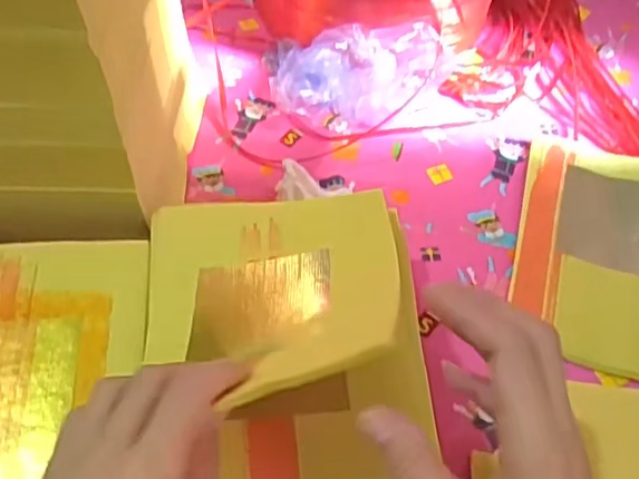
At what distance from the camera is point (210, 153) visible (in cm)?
60.4

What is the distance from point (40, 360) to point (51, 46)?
0.612ft

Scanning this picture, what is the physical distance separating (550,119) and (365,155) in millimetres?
201

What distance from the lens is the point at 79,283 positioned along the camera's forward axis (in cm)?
43.2

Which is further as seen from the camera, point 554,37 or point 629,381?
point 554,37

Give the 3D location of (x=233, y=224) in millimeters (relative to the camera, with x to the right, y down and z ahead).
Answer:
(-61, -11, 461)

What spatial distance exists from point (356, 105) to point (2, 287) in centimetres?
35.3

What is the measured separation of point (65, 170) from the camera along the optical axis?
17.39 inches

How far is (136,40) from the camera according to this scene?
45.3 cm

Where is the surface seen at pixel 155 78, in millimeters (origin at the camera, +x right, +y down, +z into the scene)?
(-128, -126, 509)

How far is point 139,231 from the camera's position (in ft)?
1.567

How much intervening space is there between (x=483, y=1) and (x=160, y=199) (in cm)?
41.3

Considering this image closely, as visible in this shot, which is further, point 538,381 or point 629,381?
point 629,381

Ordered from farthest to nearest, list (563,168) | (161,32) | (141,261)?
(563,168)
(161,32)
(141,261)

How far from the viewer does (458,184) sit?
604mm

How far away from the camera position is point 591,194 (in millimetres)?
595

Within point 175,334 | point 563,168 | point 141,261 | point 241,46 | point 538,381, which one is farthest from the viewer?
point 241,46

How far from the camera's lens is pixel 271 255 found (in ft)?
1.434

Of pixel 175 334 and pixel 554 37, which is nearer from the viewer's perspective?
pixel 175 334

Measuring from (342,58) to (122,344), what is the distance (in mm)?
357

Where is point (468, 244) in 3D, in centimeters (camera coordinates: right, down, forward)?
(13.0, 0.4, 56.4)

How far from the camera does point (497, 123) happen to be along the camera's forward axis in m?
0.657

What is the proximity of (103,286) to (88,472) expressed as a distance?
0.191 metres
